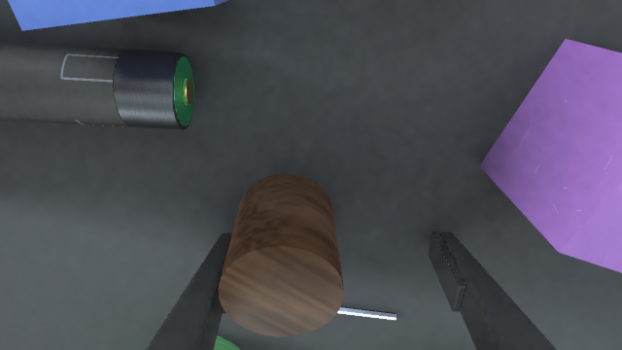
The camera is separated from the cylinder @ x=283, y=259 by 3.8 inches.
Of the spot at pixel x=97, y=65 and the spot at pixel x=532, y=92, the more distant from the viewpoint is the spot at pixel x=532, y=92.
Seen from the camera, the spot at pixel x=614, y=47 lies at a depth of 4.3 inches.
In this image, the depth of the spot at pixel x=143, y=91 is roughly 3.6 inches.
Measured in 3D, the distance from the cylinder @ x=283, y=259 to the spot at pixel x=614, y=47 is 4.5 inches.
In camera coordinates, the spot at pixel x=554, y=91 has a depth of 4.2 inches.
Looking through the camera, the spot at pixel x=617, y=128 is about 3.3 inches away.
